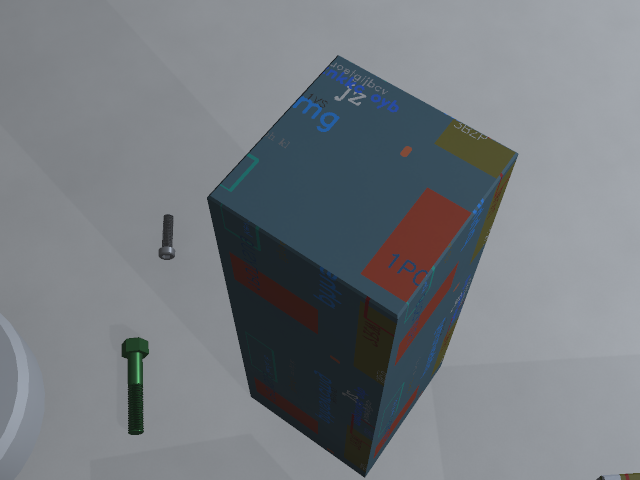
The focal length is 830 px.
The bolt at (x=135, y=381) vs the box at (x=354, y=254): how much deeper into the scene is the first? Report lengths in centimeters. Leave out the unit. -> 17.6
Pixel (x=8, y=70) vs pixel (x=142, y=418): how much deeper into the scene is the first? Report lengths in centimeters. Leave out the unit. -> 11.9
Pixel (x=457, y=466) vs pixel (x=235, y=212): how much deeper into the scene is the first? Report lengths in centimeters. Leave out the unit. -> 15.9
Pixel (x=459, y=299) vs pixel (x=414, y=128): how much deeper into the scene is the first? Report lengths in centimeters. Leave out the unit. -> 7.5
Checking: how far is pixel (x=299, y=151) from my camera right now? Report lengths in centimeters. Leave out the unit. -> 27.0
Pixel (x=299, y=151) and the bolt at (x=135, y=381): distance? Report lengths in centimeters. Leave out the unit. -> 20.8
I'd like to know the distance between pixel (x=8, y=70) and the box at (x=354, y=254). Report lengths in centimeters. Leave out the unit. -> 37.6
